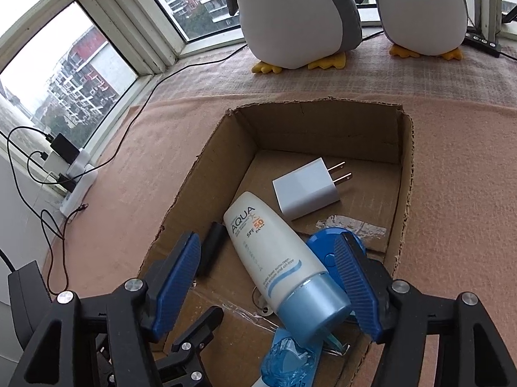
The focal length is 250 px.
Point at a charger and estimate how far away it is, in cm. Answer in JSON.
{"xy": [307, 189], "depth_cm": 19.4}
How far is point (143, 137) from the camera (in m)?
0.43
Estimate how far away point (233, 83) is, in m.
0.40
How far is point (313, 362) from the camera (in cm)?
12.9
